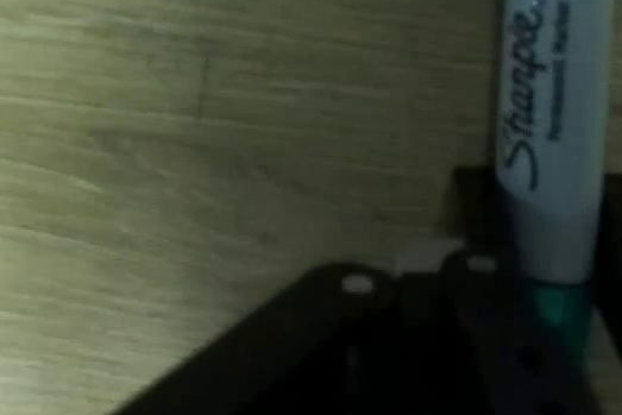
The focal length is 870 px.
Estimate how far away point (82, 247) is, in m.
0.174
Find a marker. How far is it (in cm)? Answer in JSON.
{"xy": [557, 16], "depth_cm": 14.3}
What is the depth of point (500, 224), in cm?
14.3
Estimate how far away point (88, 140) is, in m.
0.168
